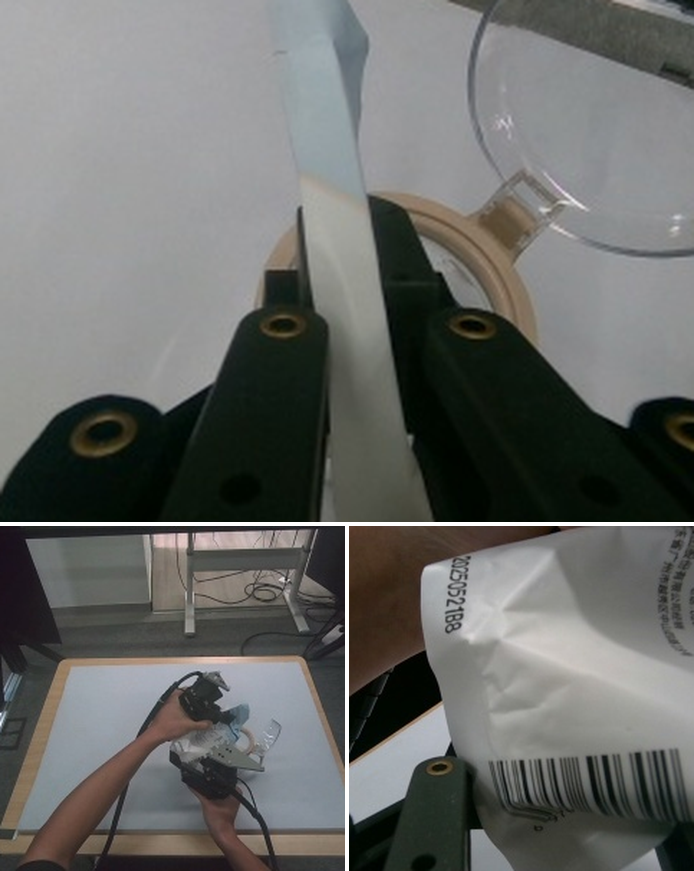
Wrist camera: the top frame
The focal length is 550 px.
Prompt: i need the depth for the point at (349, 266)
In centimeters, please. Leave out the unit.
Response: 9.5

Prompt: Checking: how far is the point at (62, 258) from my camera right now? In centimeters, please. Leave out the unit.
Response: 23.4

Prompt: Please give distance of the point at (62, 258) from the point at (220, 286). In centimeters, please. Leave out the unit.
Response: 7.1

Prompt: Estimate the distance from the camera to the point at (108, 13). In centimeters, please. Leave out the unit.
Response: 29.4

Prompt: At what distance from the camera does the point at (32, 82) appear? In centimeters, please. Leave out the unit.
Response: 26.7

Prompt: quick q: the point at (220, 286) under 50 centimeters from the cam?
Response: Yes.

